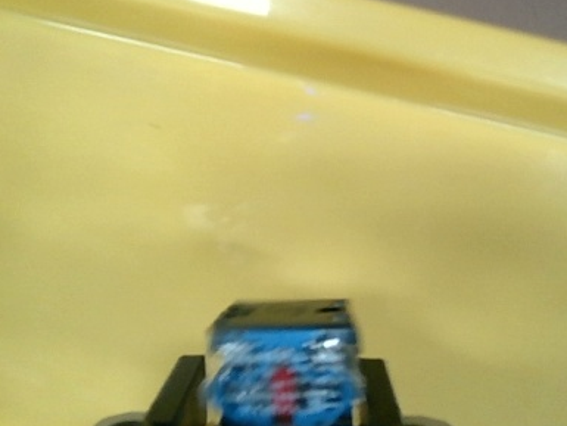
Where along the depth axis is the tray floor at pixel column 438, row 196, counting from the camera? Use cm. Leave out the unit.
18.8

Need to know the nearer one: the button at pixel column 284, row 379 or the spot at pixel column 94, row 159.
button at pixel column 284, row 379

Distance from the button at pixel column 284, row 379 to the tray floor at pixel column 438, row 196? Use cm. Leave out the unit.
8.3

